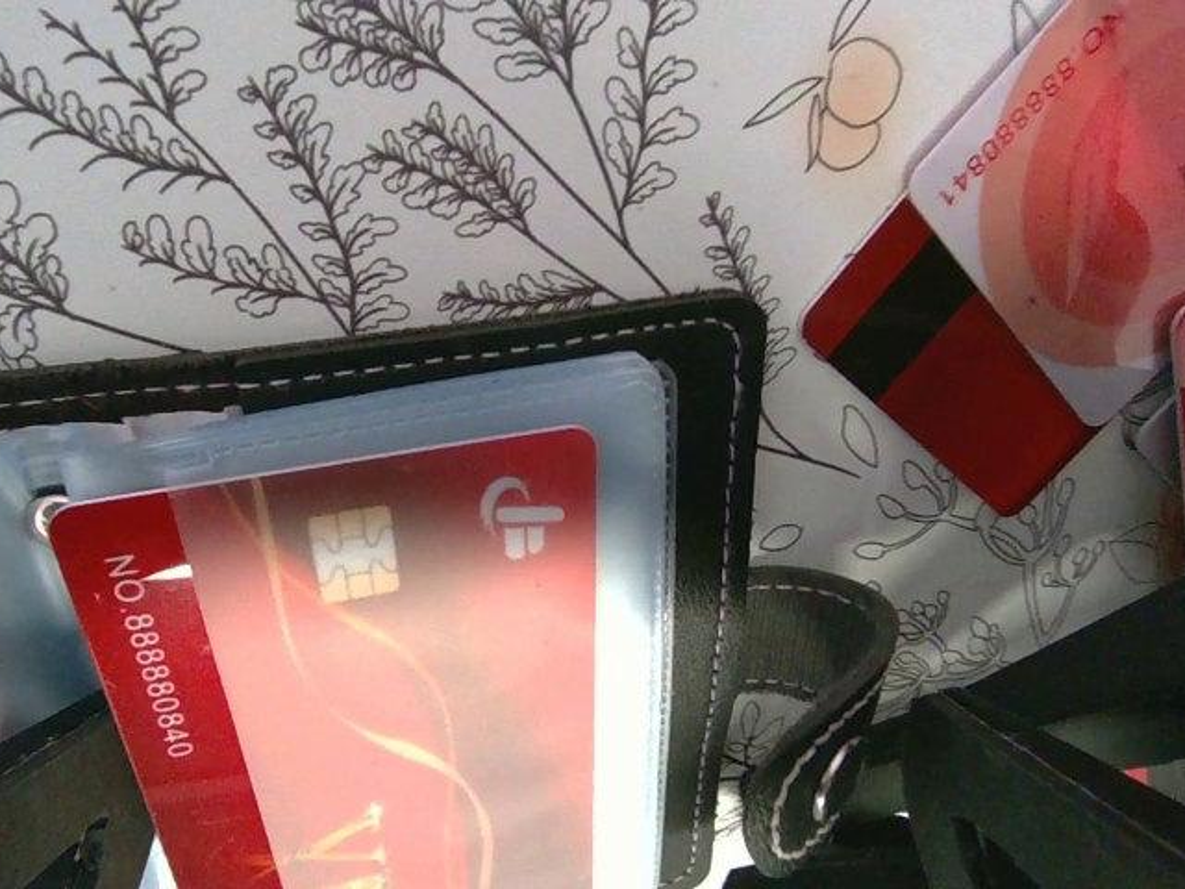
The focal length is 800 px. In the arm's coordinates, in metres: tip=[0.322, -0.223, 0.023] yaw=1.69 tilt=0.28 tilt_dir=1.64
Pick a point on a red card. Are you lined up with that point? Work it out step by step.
Red card: at (336, 610)
Where the gripper would land: (530, 713)
Gap right in the picture: about -0.021 m
Gap up in the picture: about 0.021 m
Picture right, in the arm's axes = (cos(yaw), sin(yaw)) = (cos(1.69), sin(1.69)) = (-0.119, 0.993)
Picture up, in the arm's axes = (-sin(yaw), cos(yaw)) = (-0.993, -0.119)
Move = gap right * picture right + gap up * picture up = -0.021 * (-0.119, 0.993) + 0.021 * (-0.993, -0.119) = (-0.018, -0.023) m
Goal = tip + move = (0.322, -0.223) + (-0.018, -0.023) = (0.304, -0.246) m
Distance to move = sqrt((-0.018)^2 + (-0.023)^2) = 0.029 m
Lined up (within 0.02 m)? 0.029 >= 0.02, so no
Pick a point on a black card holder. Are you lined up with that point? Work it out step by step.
Black card holder: at (695, 334)
Where the gripper would land: (530, 713)
Gap right in the picture: about 0.022 m
Gap up in the picture: about 0.044 m
Picture right, in the arm's axes = (cos(yaw), sin(yaw)) = (cos(1.69), sin(1.69)) = (-0.119, 0.993)
Picture up, in the arm's axes = (-sin(yaw), cos(yaw)) = (-0.993, -0.119)
Move = gap right * picture right + gap up * picture up = 0.022 * (-0.119, 0.993) + 0.044 * (-0.993, -0.119) = (-0.046, 0.017) m
Goal = tip + move = (0.322, -0.223) + (-0.046, 0.017) = (0.276, -0.206) m
Distance to move = sqrt((-0.046)^2 + 0.017^2) = 0.049 m
Lined up (within 0.02 m)? 0.049 >= 0.02, so no
